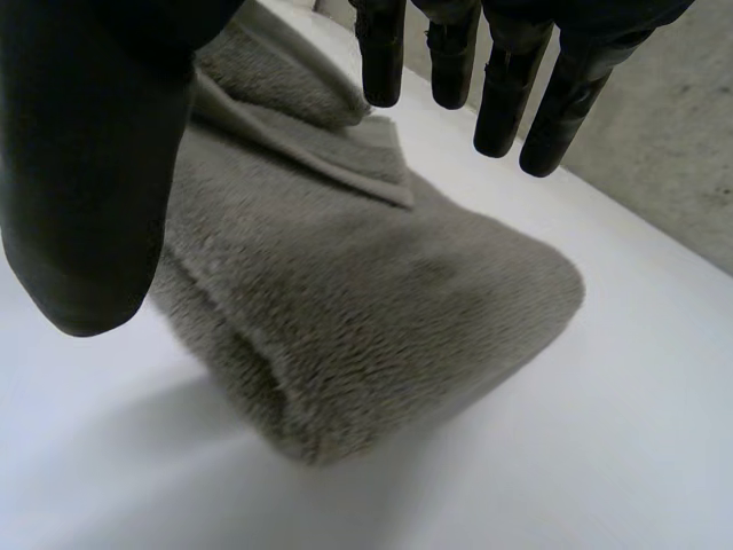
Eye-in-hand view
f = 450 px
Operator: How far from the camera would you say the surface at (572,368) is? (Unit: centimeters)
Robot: About 27.7cm.
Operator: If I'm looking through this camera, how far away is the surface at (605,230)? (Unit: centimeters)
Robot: About 50.1cm.
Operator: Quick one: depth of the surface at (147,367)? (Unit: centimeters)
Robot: About 18.6cm.
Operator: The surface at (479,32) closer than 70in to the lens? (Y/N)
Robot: Y.
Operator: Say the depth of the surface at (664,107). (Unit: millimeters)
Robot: About 562mm.
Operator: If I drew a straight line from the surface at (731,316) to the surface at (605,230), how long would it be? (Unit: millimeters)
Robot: About 143mm.
